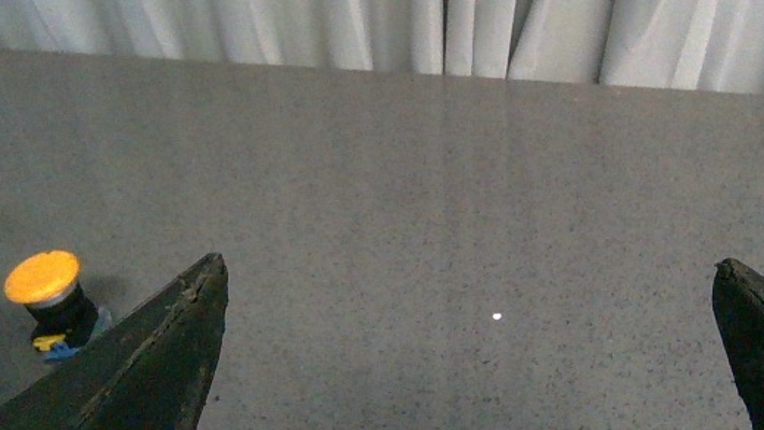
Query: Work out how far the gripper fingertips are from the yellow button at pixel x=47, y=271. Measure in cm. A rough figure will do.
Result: 33 cm.
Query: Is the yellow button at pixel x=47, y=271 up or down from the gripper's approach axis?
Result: Down.
